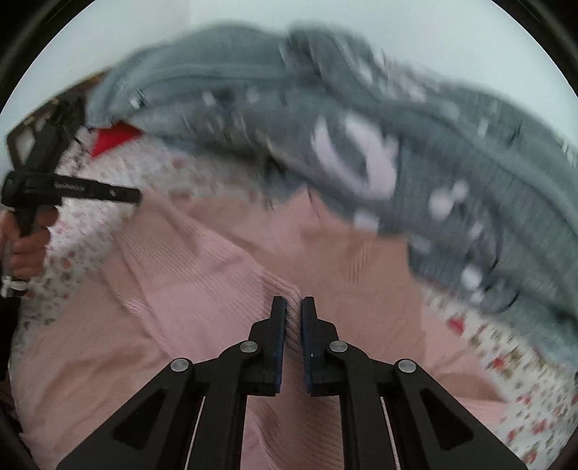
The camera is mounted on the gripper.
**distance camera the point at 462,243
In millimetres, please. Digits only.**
159

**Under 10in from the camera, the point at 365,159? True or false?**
True.

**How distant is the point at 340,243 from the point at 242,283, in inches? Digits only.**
3.8

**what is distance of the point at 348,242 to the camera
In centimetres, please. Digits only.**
20.5

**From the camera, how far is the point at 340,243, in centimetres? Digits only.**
20.5

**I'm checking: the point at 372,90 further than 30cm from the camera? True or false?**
False.

